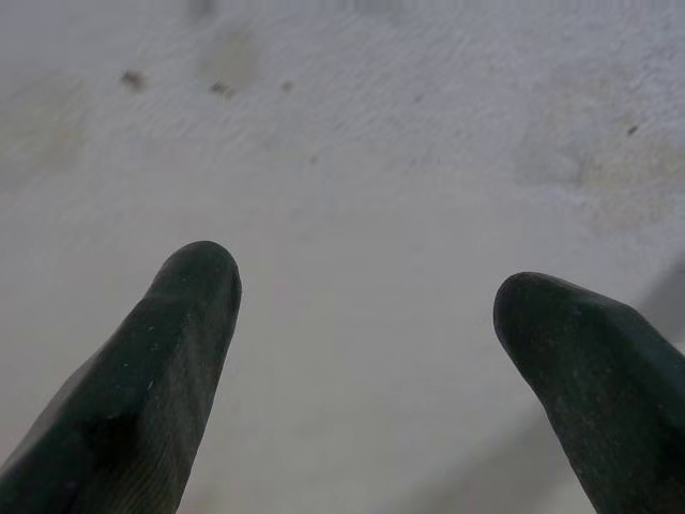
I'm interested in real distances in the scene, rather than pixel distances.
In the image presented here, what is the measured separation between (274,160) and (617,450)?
161 mm

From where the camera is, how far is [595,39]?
0.163 m

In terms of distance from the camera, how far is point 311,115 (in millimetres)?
180

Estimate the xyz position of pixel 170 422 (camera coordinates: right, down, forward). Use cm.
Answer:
(-2.6, 2.5, 6.5)

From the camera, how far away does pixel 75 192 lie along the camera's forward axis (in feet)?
0.659

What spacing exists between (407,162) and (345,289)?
80mm

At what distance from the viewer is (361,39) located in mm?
163

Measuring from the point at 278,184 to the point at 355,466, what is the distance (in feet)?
0.865

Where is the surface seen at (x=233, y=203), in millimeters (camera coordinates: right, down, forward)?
(-51, -23, 206)

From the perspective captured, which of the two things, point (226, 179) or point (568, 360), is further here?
point (226, 179)

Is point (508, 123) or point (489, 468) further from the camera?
point (489, 468)

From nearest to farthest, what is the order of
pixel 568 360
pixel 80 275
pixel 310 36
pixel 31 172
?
pixel 568 360
pixel 310 36
pixel 31 172
pixel 80 275

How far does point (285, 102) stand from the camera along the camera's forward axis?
177 mm

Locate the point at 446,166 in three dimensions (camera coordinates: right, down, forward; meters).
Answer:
(0.046, -0.039, 0.195)

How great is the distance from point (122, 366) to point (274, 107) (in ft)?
0.457

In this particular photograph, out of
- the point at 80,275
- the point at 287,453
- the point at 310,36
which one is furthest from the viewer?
the point at 287,453

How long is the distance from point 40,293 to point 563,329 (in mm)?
260

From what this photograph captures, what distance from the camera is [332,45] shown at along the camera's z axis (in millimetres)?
164

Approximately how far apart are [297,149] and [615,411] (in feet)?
0.505

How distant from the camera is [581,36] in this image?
0.162 meters

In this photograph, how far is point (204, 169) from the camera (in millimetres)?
195

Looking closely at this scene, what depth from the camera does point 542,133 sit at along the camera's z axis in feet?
0.609

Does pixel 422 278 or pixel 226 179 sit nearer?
pixel 226 179
